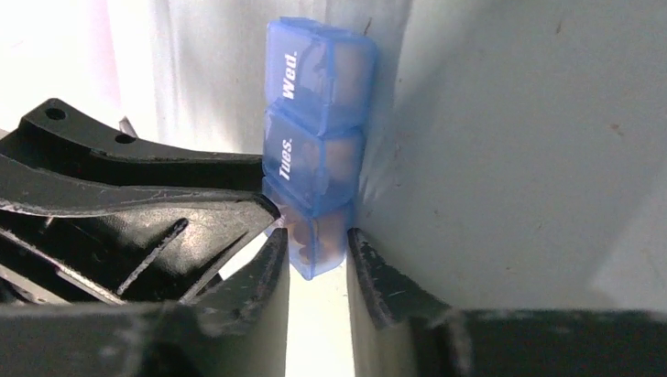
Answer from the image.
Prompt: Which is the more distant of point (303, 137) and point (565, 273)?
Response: Point (303, 137)

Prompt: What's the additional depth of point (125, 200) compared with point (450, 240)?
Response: 0.030 m

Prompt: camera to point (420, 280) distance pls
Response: 0.127 m

